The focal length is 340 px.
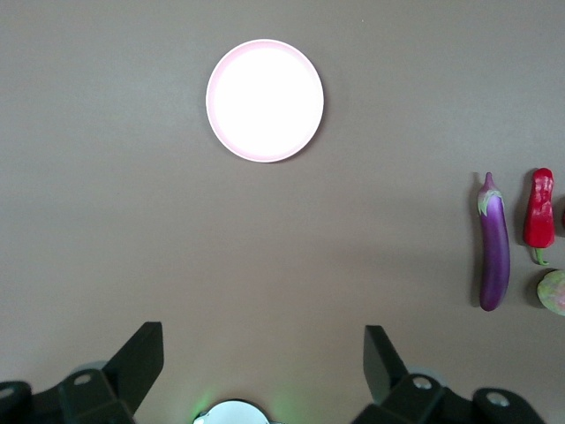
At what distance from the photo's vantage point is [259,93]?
581mm

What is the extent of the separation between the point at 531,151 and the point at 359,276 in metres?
0.365

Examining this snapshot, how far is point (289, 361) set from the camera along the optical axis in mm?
694

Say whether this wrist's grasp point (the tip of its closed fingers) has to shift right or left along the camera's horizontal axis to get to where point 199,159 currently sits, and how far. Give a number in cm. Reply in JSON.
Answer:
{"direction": "left", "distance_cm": 14.5}

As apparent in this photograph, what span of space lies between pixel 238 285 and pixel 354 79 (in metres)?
0.432

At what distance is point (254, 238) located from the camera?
0.645 metres

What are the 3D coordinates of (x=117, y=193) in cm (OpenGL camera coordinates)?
(-31.8, 4.2, -64.7)

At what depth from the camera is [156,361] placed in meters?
0.145

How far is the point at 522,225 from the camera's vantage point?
2.001ft

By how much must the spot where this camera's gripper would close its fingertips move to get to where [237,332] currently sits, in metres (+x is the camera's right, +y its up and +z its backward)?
(-0.085, -0.173, -0.524)

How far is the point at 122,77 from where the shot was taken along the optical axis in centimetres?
60.2

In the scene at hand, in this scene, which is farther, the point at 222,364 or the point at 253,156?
the point at 222,364

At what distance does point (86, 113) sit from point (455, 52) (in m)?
0.651

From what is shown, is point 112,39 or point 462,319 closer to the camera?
point 112,39

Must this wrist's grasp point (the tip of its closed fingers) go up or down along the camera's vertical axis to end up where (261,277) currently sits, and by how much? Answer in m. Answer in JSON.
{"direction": "down", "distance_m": 0.057}

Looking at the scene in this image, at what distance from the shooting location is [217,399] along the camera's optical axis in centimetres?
72.6

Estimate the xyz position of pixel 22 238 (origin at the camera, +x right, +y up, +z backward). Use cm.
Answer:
(-52.7, -4.6, -68.0)

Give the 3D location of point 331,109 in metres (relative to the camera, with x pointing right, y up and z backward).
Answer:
(0.079, 0.183, -0.587)

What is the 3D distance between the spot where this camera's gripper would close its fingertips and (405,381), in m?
0.075

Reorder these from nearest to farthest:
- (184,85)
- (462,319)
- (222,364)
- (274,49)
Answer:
(274,49), (184,85), (462,319), (222,364)

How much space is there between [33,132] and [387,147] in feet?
2.142

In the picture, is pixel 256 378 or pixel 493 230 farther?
pixel 256 378

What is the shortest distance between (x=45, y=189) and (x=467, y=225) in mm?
797

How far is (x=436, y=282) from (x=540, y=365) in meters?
0.268

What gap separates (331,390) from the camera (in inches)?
27.61

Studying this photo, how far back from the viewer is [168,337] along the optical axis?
70.2cm

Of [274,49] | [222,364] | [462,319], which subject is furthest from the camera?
[222,364]
